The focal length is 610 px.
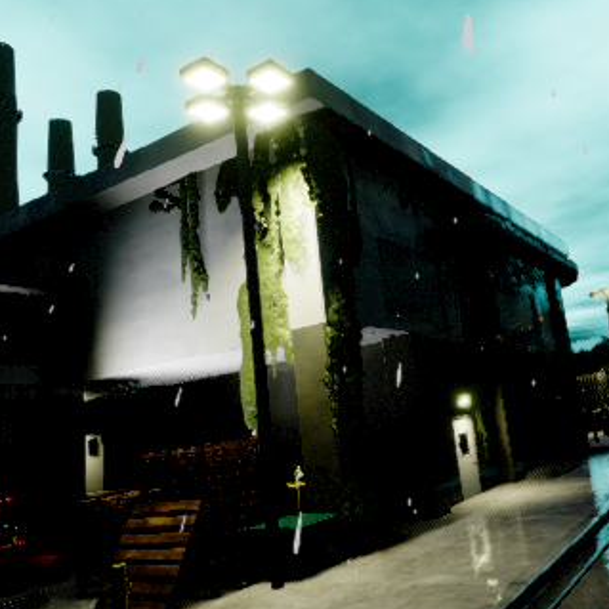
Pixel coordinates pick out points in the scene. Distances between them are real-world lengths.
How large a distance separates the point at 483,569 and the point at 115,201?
1443cm

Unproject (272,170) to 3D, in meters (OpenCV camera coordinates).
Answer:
(-0.67, -3.21, 14.88)

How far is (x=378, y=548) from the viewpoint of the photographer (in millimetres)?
13094

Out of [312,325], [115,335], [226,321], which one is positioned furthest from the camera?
[115,335]

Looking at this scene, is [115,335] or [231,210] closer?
[231,210]

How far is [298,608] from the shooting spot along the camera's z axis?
9.80 metres

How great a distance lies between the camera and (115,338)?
61.9 feet

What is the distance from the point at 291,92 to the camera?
1414cm

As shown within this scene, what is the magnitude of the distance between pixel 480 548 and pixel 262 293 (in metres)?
7.59

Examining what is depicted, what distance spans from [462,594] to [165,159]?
41.6 ft

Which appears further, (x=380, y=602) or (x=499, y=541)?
(x=499, y=541)

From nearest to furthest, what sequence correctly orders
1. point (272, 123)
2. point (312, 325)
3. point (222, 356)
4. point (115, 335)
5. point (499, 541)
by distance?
point (499, 541)
point (312, 325)
point (272, 123)
point (222, 356)
point (115, 335)

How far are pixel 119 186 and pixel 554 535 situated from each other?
14208 mm

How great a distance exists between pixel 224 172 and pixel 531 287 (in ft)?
56.8

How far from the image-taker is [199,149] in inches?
631

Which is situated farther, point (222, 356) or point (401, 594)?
point (222, 356)

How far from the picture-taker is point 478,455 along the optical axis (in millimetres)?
19449

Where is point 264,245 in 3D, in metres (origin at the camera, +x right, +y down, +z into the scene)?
(-0.87, -1.48, 15.42)

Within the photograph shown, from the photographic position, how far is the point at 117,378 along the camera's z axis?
65.0 feet

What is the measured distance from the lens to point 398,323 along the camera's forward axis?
16.0 metres

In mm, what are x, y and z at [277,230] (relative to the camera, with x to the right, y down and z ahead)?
(-544, -1845, 15271)

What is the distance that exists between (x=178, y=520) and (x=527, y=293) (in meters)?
20.4

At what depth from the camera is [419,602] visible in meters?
8.95
